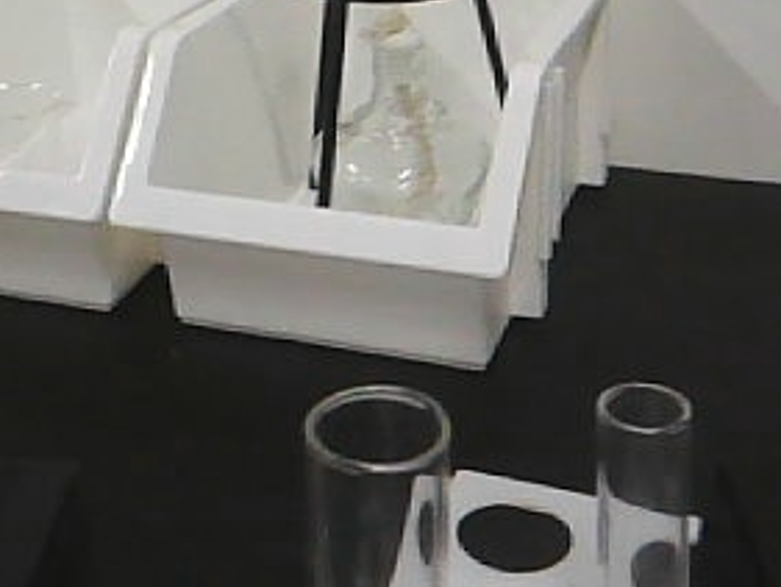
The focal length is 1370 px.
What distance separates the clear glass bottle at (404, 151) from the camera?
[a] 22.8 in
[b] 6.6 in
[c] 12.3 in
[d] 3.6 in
[a] 22.8 in

